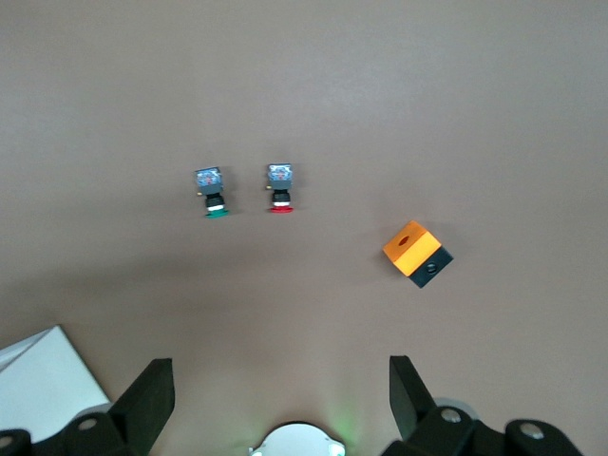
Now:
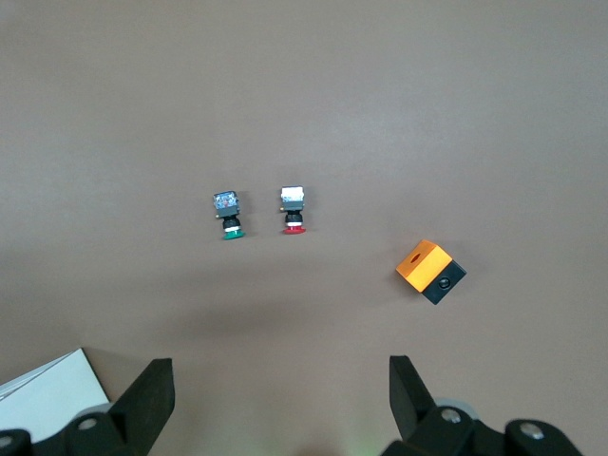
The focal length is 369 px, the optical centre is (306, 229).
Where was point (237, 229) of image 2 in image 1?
[220, 208]
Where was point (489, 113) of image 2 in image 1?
[490, 91]
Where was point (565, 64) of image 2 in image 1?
[574, 39]
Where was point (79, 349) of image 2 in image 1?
[56, 326]
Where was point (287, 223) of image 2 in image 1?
[274, 203]
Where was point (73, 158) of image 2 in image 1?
[32, 124]
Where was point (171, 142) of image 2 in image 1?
[145, 111]
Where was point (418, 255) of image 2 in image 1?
[406, 237]
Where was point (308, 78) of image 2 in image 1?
[299, 42]
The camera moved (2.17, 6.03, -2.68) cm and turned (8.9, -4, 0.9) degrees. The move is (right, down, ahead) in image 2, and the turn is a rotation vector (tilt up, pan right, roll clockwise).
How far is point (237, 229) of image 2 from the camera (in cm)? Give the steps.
Same point in image 1: (220, 208)
Lens distortion: small
Corrected for the turn = (220, 208) rotated by (-8.9, 4, -0.9) degrees = (247, 267)
Disparity in y = 267 − 229 = 38 px
Pixels from centre = 267 − 229 = 38 px
Depth = (focal length × move down − pixels from centre × move ahead) / disparity = (369 × 6.03 − 38 × (-2.68)) / 38 = (2225.07 − (-101.84)) / 38 = 2326.91 / 38 = 61.2 cm
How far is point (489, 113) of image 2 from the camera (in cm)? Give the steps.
Same point in image 1: (490, 91)
Lens distortion: small
Corrected for the turn = (490, 91) rotated by (-8.9, 4, -0.9) degrees = (512, 146)
Disparity in y = 146 − 113 = 33 px
Pixels from centre = 146 − 229 = -83 px
Depth = (focal length × move down − pixels from centre × move ahead) / disparity = (369 × 6.03 − (-83) × (-2.68)) / 33 = (2225.07 − 222.44) / 33 = 2002.63 / 33 = 60.7 cm
